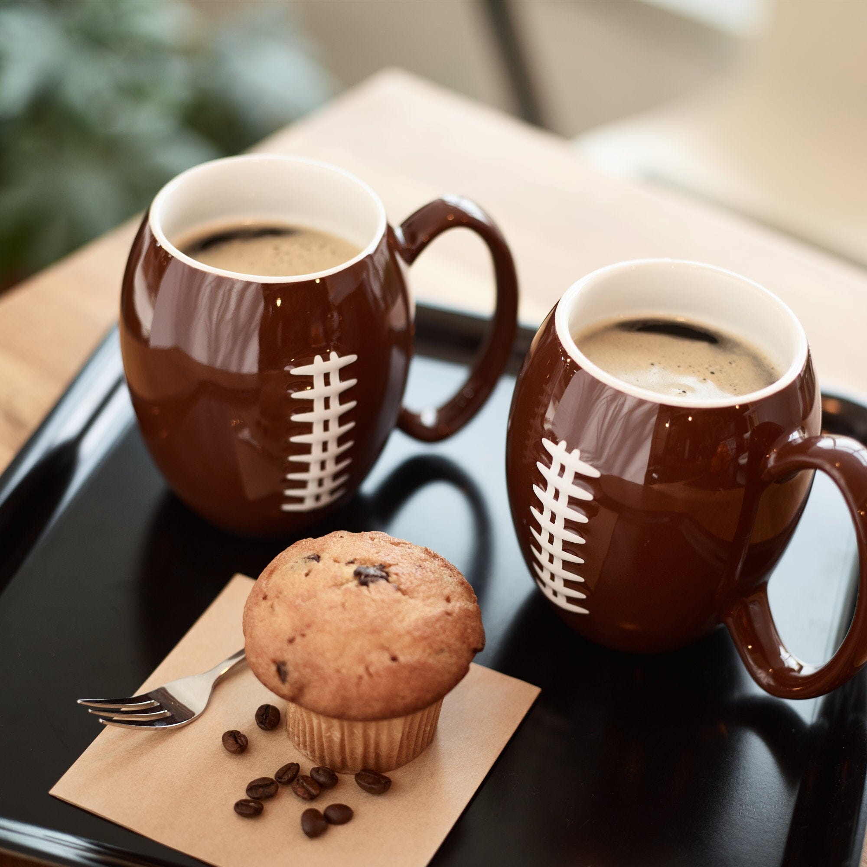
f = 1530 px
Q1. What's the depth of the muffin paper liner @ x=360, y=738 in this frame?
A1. roughly 47.8 cm

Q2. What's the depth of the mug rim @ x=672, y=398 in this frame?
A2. roughly 47.0 cm

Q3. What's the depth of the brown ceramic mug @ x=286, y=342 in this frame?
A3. roughly 50.4 cm

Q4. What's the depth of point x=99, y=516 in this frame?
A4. roughly 57.7 cm

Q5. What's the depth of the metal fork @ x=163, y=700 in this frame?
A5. roughly 49.8 cm

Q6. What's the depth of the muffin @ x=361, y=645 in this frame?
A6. roughly 46.6 cm

